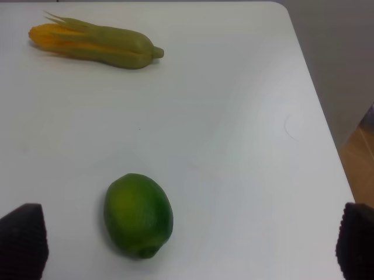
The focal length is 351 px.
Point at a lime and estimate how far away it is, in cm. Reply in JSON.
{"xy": [138, 214], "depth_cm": 31.9}
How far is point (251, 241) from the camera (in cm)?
34.8
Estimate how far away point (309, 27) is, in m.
0.69
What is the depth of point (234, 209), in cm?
36.9
